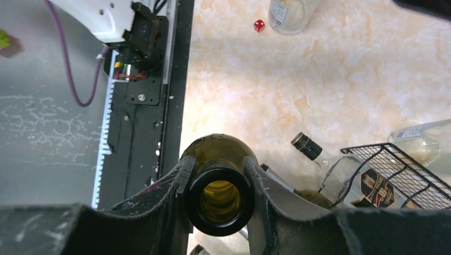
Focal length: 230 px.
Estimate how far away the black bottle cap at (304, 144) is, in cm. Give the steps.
Real size ≈ 5.0 cm
Opposite edges: (295, 137), (318, 155)
Size in pixels = √((318 - 295)² + (155 - 137)²) = 29 px
Distance = focal length · real size / size in pixels = 230 · 5.0 / 29 = 39.7 cm
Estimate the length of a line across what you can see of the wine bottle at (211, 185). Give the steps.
Real size ≈ 2.5 cm
Opposite edges: (189, 187), (249, 182)
Size in pixels = √((249 - 189)² + (187 - 182)²) = 60 px
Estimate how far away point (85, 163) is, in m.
0.471
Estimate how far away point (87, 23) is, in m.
0.319
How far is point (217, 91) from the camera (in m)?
0.483
